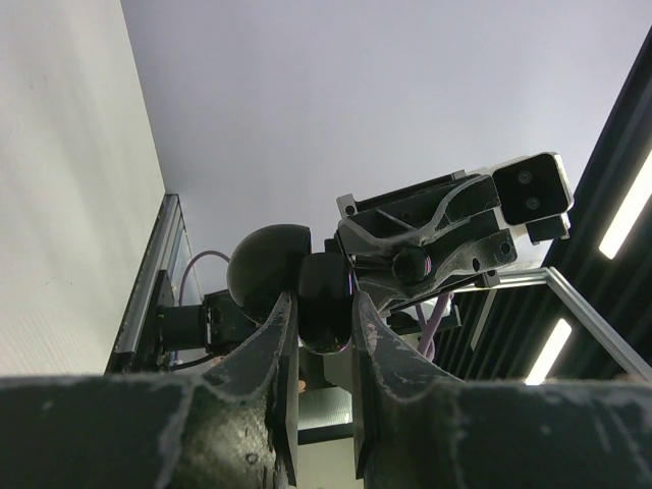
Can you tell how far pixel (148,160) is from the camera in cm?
59.6
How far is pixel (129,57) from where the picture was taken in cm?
54.1
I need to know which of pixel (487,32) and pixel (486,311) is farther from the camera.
pixel (486,311)
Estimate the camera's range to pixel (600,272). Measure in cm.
214.5
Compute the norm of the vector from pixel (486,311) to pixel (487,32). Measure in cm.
282.6
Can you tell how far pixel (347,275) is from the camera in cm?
13.4
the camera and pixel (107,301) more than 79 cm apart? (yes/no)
No
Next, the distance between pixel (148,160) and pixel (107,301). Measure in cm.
26.5
